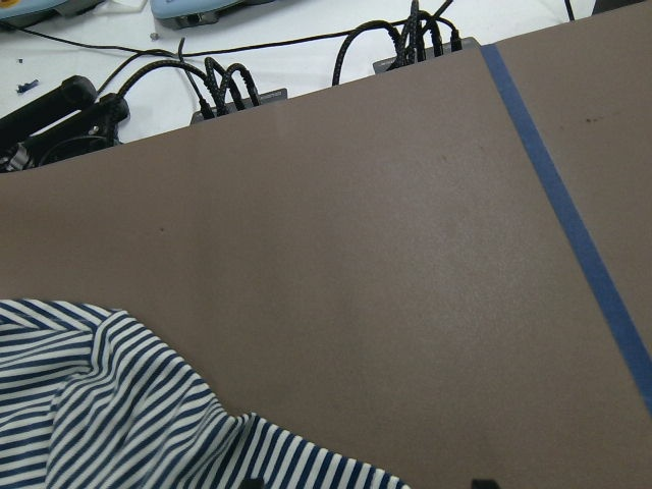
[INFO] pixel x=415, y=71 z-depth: 30 cm
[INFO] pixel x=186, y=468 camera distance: 20 cm
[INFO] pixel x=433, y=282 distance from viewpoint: 23 cm
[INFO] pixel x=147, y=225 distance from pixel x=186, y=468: 14 cm
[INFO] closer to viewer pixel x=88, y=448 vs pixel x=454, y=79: pixel x=88, y=448
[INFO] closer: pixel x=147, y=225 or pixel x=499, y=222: pixel x=499, y=222
